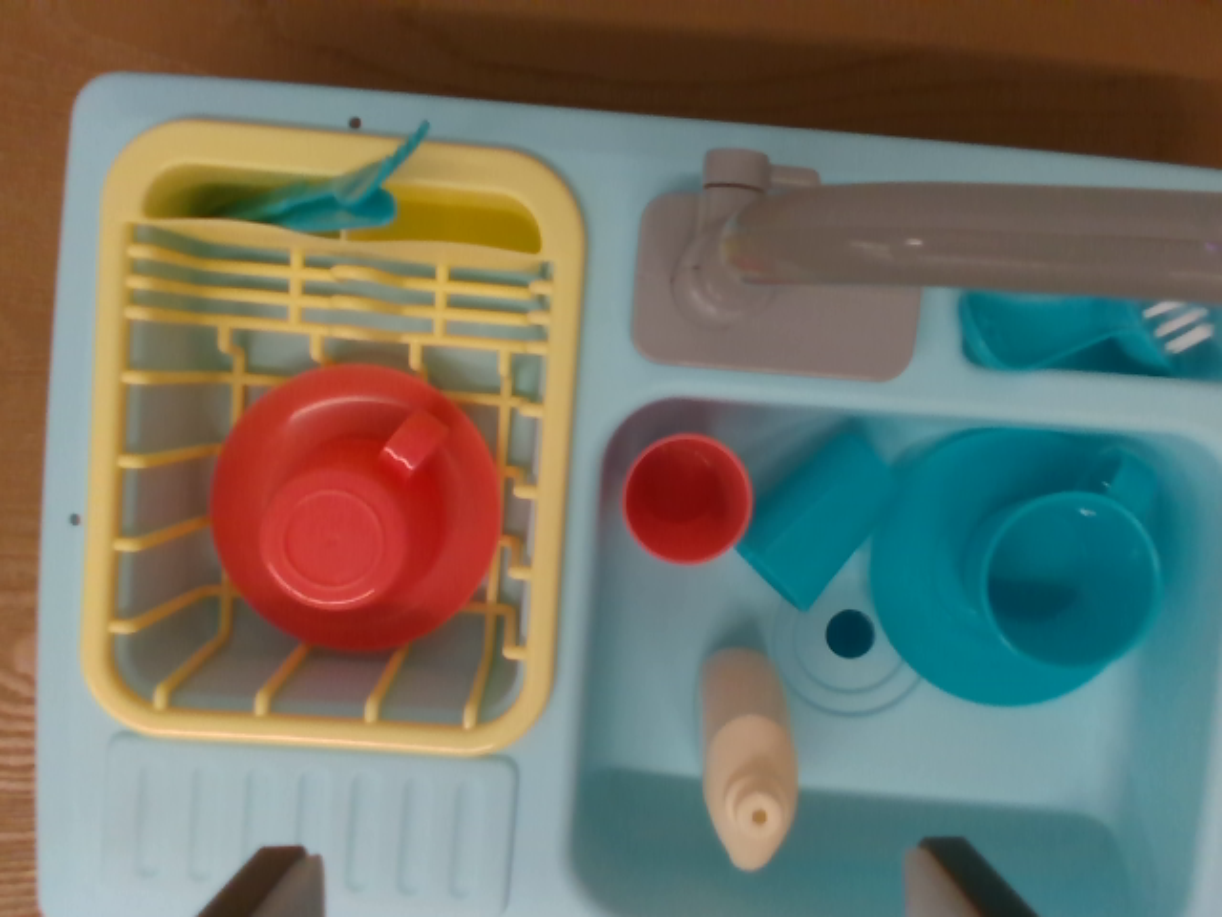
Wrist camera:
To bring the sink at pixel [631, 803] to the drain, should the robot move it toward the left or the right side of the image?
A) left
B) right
B
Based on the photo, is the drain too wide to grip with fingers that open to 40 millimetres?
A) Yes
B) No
B
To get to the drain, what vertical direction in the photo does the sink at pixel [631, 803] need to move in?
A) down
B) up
B
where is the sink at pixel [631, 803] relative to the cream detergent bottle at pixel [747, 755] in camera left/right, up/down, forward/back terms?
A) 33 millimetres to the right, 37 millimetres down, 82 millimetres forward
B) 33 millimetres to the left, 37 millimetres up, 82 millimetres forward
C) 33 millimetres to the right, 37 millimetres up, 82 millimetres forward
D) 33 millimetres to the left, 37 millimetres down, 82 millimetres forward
D
